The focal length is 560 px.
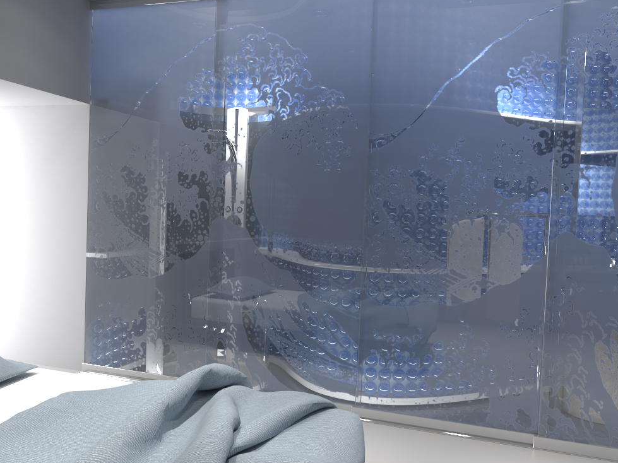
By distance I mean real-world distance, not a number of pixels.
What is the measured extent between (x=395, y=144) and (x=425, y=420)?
1662mm

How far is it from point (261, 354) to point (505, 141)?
2016 millimetres

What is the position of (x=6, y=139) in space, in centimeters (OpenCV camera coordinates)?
(-237, -73, 439)

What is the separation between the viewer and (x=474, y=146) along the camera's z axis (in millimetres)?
3216

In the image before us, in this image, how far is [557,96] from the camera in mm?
3048

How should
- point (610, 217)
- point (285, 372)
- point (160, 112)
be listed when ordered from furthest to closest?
point (160, 112), point (285, 372), point (610, 217)

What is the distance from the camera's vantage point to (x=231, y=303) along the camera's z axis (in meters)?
3.76

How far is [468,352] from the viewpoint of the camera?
3261 millimetres

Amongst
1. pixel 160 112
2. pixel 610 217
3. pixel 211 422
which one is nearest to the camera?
pixel 211 422

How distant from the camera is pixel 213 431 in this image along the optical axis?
1763 mm

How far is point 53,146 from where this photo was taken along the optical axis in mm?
4242

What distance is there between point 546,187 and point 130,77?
2.86 m

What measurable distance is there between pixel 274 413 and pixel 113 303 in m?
2.38

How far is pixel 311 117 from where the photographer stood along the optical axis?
354cm

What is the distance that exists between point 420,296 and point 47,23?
2990 millimetres

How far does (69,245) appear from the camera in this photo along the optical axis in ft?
13.9

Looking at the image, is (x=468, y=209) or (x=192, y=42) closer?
(x=468, y=209)

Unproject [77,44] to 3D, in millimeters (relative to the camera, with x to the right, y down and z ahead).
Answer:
(-1644, -1332, 3976)

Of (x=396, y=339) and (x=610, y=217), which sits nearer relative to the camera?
(x=610, y=217)

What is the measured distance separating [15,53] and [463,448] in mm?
3541

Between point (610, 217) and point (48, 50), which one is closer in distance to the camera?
point (610, 217)

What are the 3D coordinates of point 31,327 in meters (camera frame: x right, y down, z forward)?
(-2.17, 0.75, 4.36)

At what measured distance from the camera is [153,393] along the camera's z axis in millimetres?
2478
